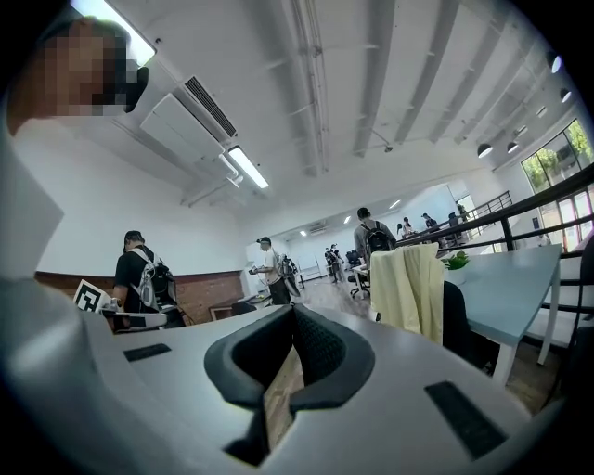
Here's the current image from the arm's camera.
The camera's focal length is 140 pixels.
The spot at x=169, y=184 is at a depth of 2.12 metres.
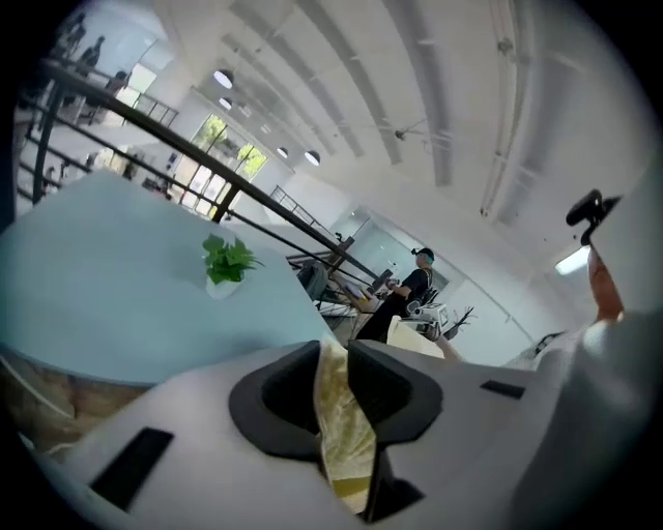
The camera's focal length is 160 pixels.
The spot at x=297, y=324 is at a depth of 0.61 metres.
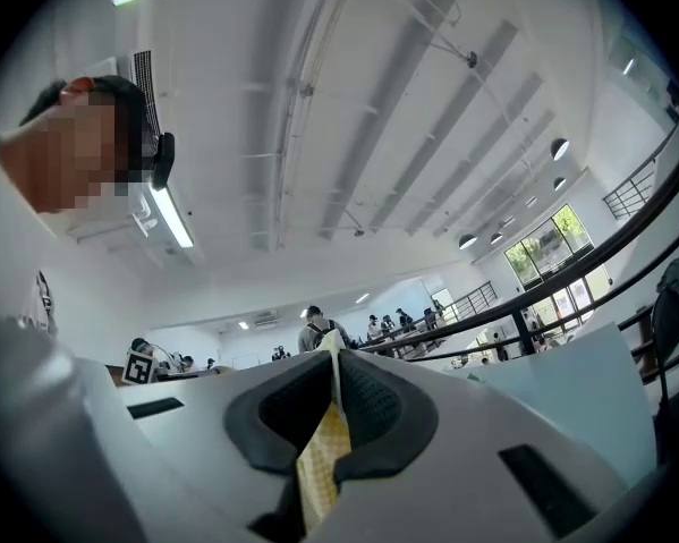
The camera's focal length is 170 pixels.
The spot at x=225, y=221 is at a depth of 2.60 metres.
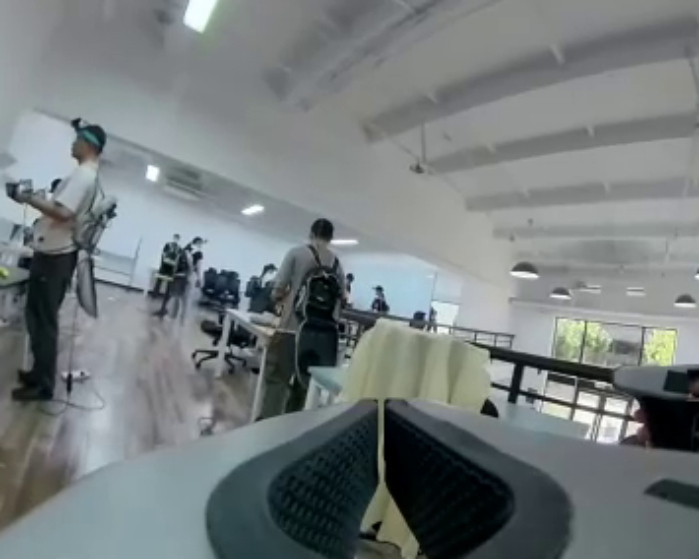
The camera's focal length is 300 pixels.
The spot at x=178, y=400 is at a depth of 2.34 metres.
